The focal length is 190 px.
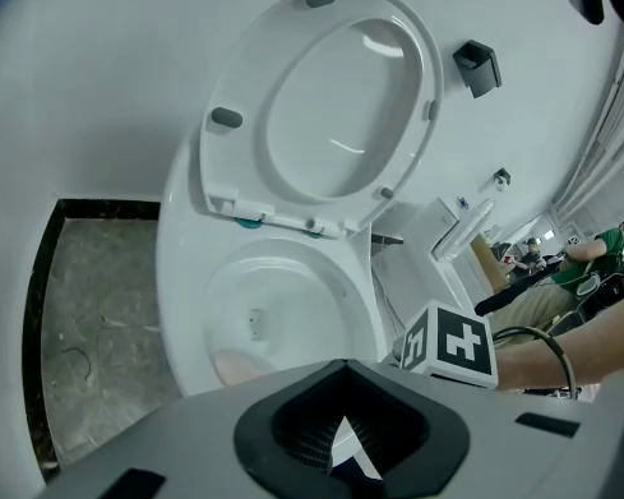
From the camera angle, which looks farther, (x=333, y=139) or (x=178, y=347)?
(x=333, y=139)

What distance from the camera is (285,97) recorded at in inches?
8.75

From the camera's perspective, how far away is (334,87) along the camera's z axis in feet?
0.782

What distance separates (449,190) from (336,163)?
1192 millimetres

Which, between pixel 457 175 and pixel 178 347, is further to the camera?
pixel 457 175

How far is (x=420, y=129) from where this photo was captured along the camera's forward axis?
30.0 cm

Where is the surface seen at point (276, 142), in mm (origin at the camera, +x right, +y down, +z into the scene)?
(-53, -151, 258)

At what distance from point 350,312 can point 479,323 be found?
307 millimetres

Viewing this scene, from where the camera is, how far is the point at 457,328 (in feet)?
0.396

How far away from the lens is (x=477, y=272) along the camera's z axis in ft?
4.483

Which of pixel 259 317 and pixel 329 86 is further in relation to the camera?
pixel 259 317

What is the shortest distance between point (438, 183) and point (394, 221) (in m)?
0.374

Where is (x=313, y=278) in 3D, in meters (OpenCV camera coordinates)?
(0.002, 0.068, 0.447)

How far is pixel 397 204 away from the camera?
42.23 inches

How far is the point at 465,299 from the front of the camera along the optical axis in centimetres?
90.4

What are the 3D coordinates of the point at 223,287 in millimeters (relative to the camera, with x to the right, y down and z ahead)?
(-160, 67, 337)

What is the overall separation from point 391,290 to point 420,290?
0.198 m

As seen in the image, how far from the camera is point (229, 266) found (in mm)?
342

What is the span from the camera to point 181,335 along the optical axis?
0.644 ft

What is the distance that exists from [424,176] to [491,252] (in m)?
1.698

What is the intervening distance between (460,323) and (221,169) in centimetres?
33.0

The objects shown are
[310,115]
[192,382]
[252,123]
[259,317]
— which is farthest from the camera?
[259,317]

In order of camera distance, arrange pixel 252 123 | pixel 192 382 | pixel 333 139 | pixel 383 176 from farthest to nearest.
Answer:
pixel 383 176, pixel 333 139, pixel 252 123, pixel 192 382
